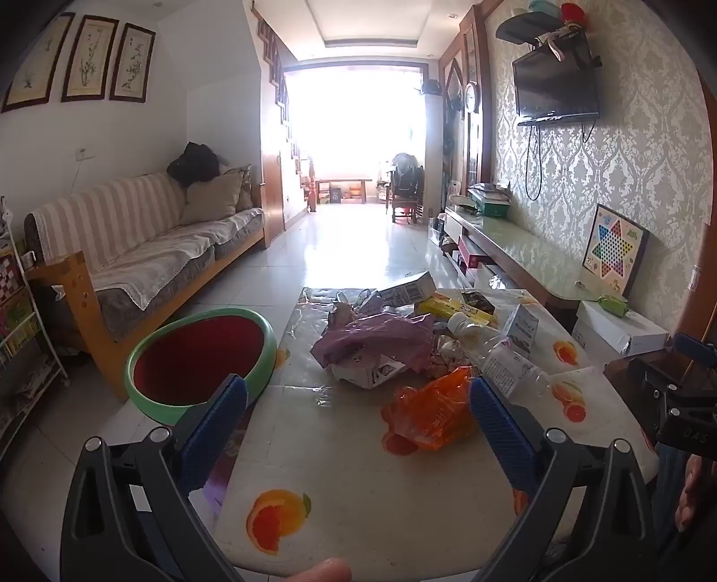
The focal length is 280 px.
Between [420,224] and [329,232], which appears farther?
[420,224]

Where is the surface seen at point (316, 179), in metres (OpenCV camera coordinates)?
(-0.740, -2.099, 4.388)

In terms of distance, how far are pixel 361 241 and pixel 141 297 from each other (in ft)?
6.583

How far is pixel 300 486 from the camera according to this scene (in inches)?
8.50

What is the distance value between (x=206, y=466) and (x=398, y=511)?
203mm

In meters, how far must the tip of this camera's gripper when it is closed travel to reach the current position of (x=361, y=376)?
0.179

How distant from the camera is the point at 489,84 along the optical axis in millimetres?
1532

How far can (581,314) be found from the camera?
631 mm

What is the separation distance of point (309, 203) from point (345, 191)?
1.043 meters

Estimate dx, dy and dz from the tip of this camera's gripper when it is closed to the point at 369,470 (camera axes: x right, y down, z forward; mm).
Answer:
(10, 132, 105)

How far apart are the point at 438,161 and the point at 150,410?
343.4 centimetres

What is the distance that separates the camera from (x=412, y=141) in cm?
322.7

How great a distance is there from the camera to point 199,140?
1963 millimetres

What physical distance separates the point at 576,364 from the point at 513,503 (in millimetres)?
285

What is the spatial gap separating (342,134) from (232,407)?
448.8 cm

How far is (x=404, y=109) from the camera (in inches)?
135.93

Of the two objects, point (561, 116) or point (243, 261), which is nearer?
point (561, 116)

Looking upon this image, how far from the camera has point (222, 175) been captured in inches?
72.91

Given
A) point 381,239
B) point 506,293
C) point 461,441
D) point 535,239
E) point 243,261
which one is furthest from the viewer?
point 381,239

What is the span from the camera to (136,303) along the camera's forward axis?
2.644 feet

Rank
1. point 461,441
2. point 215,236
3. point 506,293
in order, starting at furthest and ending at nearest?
point 215,236 → point 506,293 → point 461,441

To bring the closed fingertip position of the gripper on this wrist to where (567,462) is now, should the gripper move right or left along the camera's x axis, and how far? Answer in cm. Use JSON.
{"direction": "right", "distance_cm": 5.6}

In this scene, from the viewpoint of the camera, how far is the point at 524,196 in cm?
144.7

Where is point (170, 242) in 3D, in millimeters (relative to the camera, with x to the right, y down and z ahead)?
(-1065, -332, 1272)

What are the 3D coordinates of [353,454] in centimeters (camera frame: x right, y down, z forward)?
(-0.5, 15.8, 25.3)

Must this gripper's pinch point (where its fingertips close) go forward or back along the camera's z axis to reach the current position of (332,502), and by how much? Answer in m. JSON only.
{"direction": "forward", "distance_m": 0.071}

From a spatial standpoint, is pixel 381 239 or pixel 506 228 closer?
pixel 506 228
